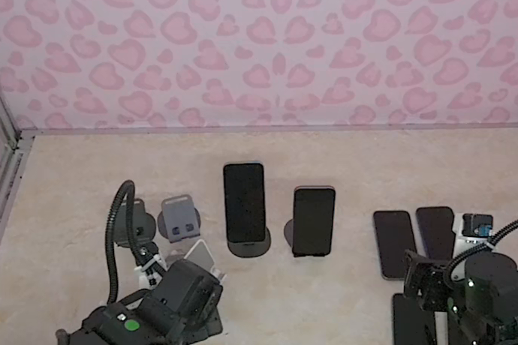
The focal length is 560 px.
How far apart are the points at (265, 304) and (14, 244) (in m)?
0.483
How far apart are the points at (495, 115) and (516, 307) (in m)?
0.732
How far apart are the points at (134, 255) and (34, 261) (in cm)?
38.3
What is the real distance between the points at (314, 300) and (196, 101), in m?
0.496
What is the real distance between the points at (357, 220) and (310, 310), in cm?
21.2
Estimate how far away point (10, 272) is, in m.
1.012
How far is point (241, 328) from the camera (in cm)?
93.4
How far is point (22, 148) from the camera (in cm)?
122.7
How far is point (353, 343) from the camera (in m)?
0.925
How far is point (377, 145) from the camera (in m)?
1.207
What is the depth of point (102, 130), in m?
1.254
